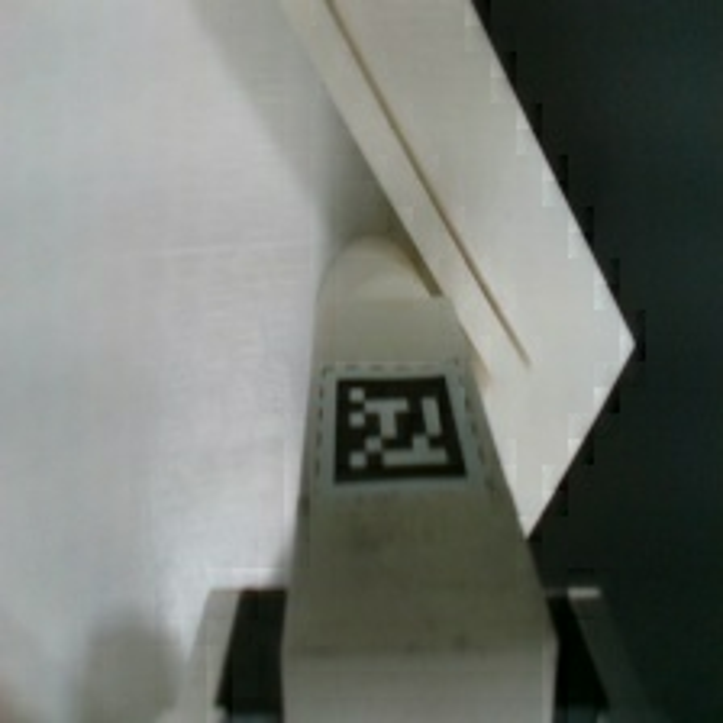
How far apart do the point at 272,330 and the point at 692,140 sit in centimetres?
12.6

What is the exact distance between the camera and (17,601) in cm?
14.7

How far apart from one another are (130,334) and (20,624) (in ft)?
0.20

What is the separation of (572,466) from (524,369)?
2.02 inches

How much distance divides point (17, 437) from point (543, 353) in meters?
0.14

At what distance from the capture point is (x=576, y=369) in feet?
0.42

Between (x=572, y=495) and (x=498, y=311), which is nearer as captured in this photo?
(x=498, y=311)

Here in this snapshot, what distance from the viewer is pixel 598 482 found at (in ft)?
0.55

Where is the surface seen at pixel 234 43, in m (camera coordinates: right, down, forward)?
(-0.033, -0.044, 0.127)

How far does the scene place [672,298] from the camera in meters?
0.16

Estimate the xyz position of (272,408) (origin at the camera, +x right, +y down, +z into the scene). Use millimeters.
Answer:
(-27, 8, 146)

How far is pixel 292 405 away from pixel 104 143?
2.39 inches

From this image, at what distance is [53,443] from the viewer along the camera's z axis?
0.14m

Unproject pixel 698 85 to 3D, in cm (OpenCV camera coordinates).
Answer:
(9.6, -4.4, 14.7)

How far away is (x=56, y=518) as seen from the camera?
143mm

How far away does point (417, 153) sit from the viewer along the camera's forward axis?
11.1cm

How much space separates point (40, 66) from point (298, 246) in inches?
2.59

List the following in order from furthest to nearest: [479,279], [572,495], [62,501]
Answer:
[572,495] > [62,501] > [479,279]

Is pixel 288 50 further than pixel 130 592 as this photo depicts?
No

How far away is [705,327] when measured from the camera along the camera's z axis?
16.2 cm

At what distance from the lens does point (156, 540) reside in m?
0.15

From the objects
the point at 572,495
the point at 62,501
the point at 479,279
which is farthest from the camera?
the point at 572,495
